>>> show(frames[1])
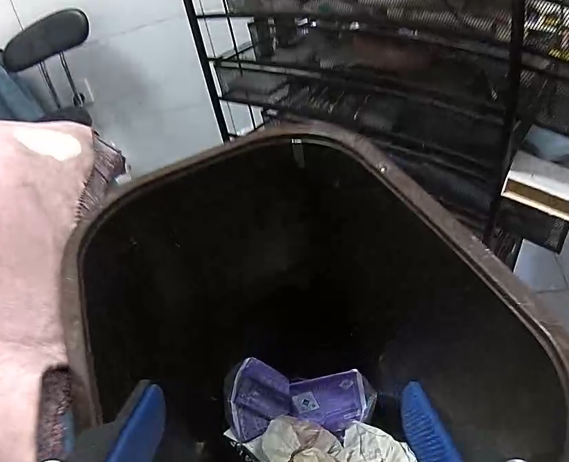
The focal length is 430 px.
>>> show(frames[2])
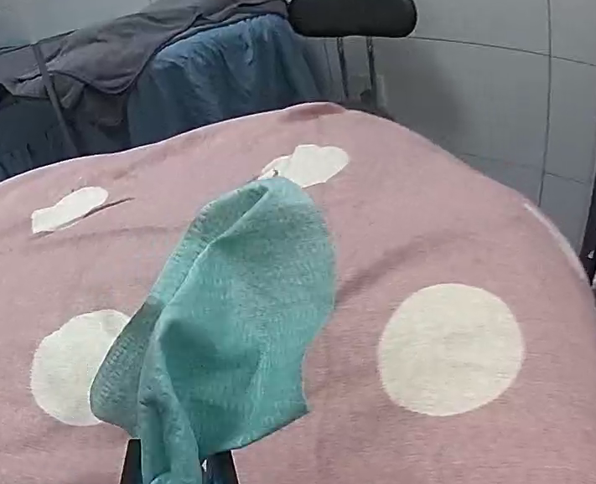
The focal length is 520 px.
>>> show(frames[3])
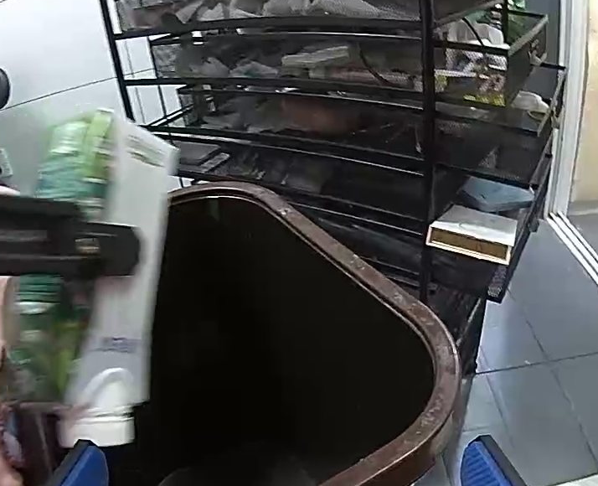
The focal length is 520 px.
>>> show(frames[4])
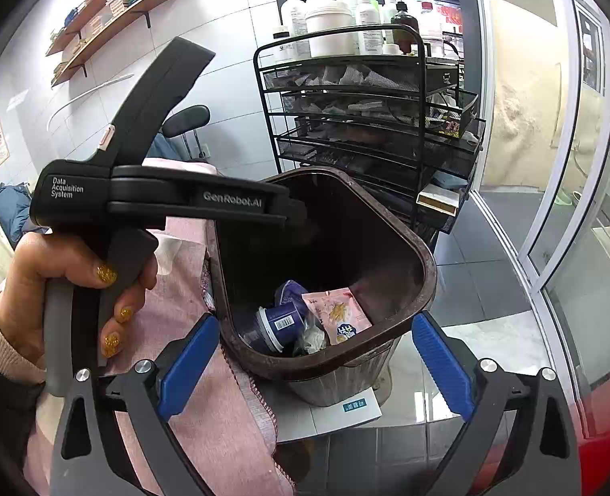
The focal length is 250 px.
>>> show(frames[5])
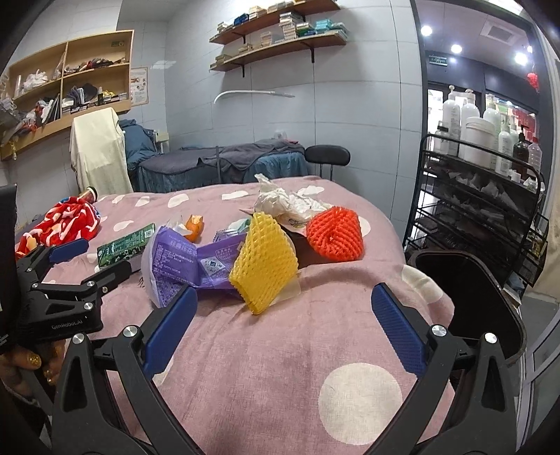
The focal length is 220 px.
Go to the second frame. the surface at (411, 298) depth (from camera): 10 inches
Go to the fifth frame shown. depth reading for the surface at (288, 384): 5 inches
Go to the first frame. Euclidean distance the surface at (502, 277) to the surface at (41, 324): 9 inches
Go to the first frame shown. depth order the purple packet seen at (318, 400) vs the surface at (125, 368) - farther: The purple packet seen at (318, 400)
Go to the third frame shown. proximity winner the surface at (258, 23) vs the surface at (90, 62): The surface at (258, 23)
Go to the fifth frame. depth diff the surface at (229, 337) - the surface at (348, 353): 1 inch
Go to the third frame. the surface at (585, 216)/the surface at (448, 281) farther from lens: The surface at (585, 216)
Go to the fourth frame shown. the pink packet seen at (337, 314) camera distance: 17 inches
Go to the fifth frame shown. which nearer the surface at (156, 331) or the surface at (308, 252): The surface at (156, 331)
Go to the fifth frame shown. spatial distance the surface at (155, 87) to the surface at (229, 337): 133 inches
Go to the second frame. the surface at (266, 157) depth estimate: 15 inches
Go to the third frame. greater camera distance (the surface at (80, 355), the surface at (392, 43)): The surface at (392, 43)
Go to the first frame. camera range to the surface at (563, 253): 38 inches
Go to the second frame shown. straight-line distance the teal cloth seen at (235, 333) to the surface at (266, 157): 11 inches
